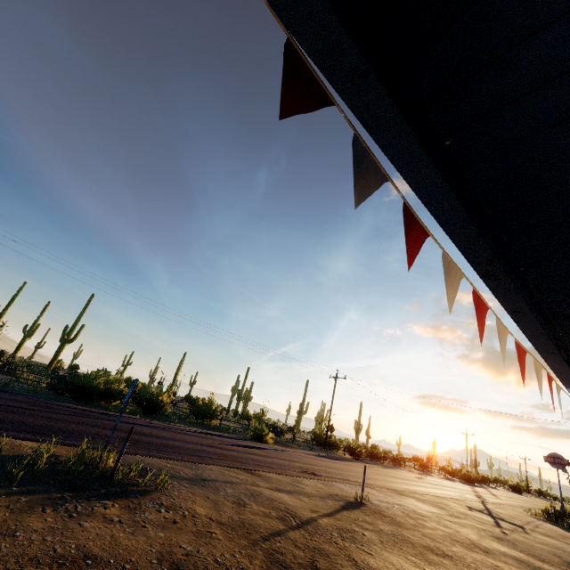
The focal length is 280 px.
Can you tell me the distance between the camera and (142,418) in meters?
16.2

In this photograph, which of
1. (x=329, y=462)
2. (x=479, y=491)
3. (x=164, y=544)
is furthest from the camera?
(x=479, y=491)

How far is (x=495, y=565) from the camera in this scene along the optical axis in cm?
719

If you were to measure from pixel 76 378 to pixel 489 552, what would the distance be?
19.6m

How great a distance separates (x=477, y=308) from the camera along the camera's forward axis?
7.04ft

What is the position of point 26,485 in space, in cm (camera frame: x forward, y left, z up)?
(442, 401, -311)

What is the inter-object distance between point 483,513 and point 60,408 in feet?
71.4

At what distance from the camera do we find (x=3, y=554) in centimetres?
288

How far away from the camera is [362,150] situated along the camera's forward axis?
1.47 metres

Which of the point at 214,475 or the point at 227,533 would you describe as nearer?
the point at 227,533

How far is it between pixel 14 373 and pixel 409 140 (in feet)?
97.1

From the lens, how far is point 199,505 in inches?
217

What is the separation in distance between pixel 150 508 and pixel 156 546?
4.05 feet

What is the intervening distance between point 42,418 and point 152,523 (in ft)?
23.1

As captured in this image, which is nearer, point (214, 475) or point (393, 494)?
point (214, 475)

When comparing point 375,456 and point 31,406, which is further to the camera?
point 375,456

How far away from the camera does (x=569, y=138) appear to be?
2.01m

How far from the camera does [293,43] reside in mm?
1220

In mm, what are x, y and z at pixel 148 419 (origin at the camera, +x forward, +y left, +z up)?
(16484, 7907, -7753)

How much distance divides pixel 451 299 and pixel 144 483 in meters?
6.86

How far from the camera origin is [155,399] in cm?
1836

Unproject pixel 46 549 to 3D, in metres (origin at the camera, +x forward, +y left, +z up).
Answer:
(3.11, 2.60, -2.89)

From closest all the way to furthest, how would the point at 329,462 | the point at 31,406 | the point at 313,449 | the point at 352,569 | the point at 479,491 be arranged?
1. the point at 352,569
2. the point at 31,406
3. the point at 329,462
4. the point at 313,449
5. the point at 479,491
